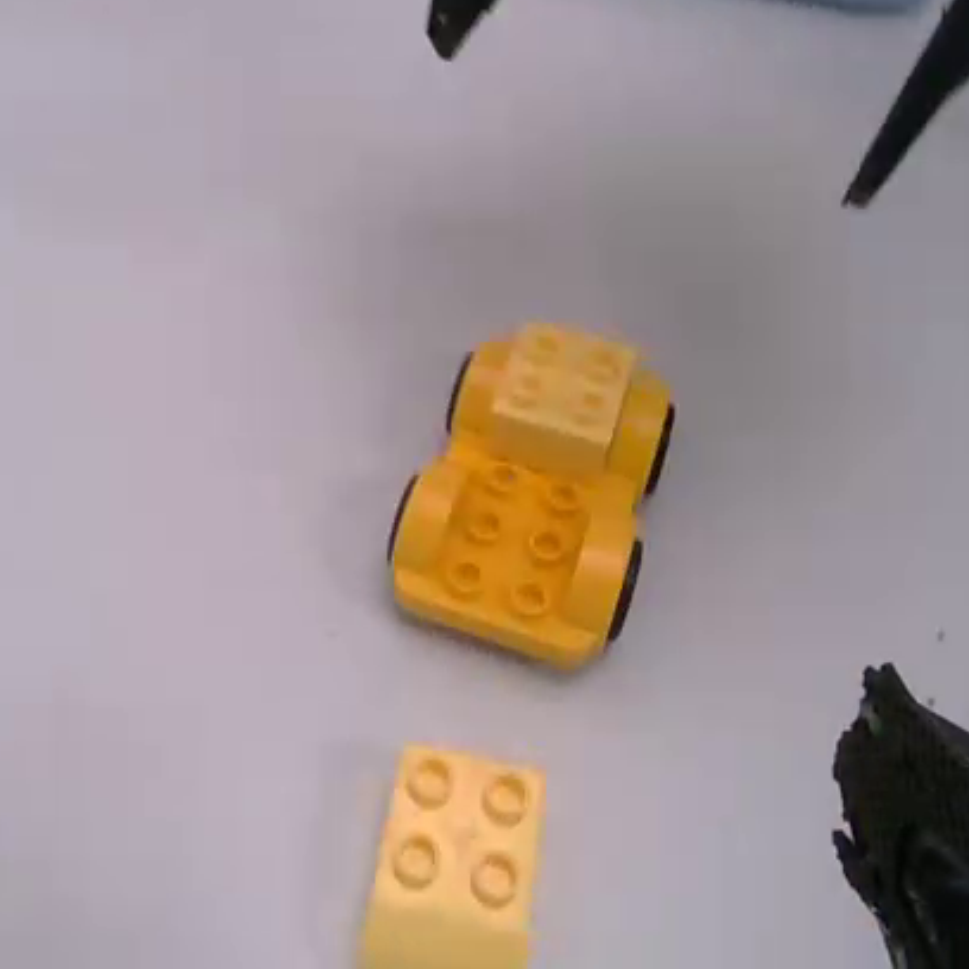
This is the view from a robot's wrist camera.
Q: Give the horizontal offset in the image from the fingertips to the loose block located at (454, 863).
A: right 1.5 cm
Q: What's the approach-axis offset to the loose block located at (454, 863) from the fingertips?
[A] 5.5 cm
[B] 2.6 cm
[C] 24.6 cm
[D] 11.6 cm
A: A
